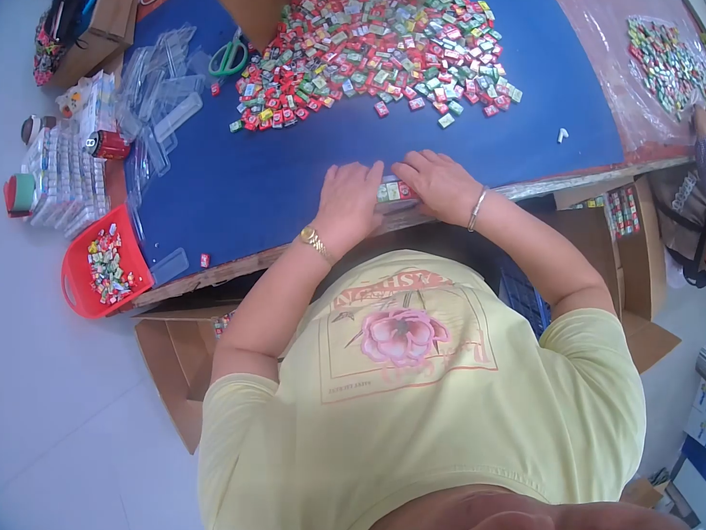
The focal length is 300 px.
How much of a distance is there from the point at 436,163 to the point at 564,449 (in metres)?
0.358

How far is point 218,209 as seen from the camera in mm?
525

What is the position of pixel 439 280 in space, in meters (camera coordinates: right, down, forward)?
(0.102, 0.018, 0.342)

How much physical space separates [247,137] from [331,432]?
0.506 m

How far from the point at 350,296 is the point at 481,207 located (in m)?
0.192

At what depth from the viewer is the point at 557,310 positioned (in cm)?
33.3

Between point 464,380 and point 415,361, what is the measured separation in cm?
4.2

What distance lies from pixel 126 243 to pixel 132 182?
15.0cm

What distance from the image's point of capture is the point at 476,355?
0.216 meters

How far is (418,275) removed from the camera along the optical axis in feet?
1.143

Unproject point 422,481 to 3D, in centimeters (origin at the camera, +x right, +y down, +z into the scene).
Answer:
(4.1, 13.1, 14.1)

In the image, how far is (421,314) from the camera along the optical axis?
0.846 ft

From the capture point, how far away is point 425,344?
0.770 ft

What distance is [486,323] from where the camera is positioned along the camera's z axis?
0.793 ft

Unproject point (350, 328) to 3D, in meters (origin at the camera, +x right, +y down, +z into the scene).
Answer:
(-0.003, 0.058, 0.268)

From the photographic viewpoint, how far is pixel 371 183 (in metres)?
0.388

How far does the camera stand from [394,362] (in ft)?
0.755
